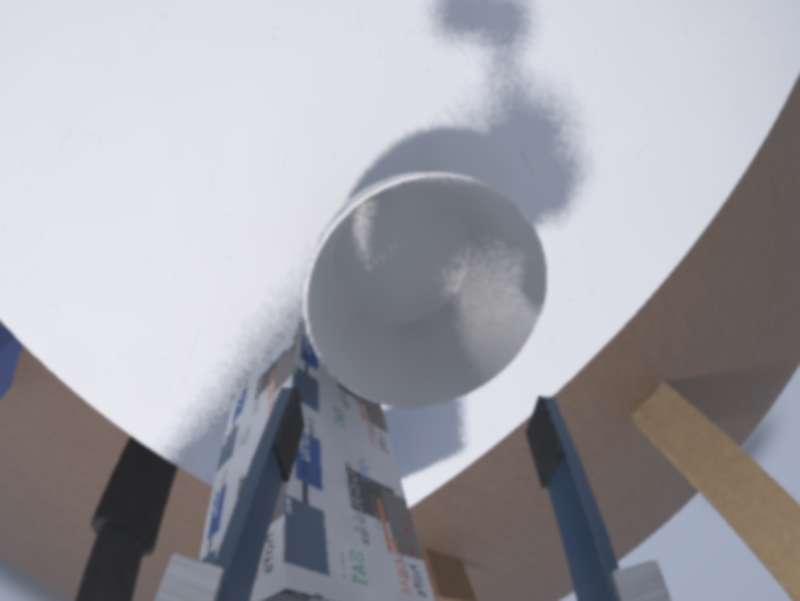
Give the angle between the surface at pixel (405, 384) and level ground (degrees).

85

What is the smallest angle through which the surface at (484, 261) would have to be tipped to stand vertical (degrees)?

19

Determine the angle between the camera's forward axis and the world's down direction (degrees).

26

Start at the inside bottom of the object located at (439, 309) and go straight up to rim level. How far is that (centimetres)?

7.8

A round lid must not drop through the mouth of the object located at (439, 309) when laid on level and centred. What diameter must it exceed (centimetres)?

12.7

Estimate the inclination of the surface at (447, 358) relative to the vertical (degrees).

10

